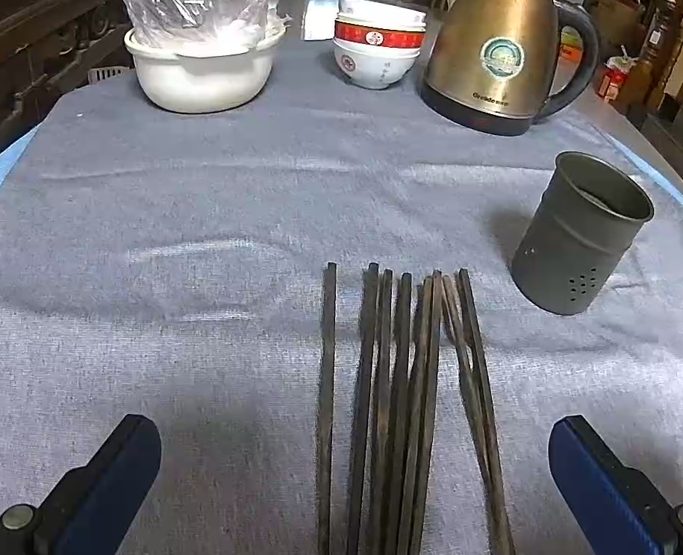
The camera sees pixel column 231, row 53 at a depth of 39.3 cm.
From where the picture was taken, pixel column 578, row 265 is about 28.5 cm away.
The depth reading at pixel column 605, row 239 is 26.4 cm.
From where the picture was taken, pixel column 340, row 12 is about 49.9 cm away.
